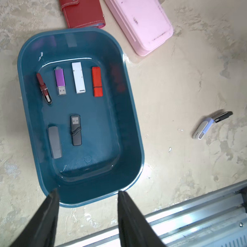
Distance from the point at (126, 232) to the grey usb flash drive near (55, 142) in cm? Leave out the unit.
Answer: 19.3
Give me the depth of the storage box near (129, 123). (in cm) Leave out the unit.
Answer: 25.3
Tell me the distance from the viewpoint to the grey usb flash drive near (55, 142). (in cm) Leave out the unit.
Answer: 22.8
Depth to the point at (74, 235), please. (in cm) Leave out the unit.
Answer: 24.4
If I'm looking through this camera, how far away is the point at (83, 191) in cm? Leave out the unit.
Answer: 21.7
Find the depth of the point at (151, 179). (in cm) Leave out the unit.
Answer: 31.6
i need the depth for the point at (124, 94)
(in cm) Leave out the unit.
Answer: 24.7
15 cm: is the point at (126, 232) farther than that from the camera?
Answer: No.
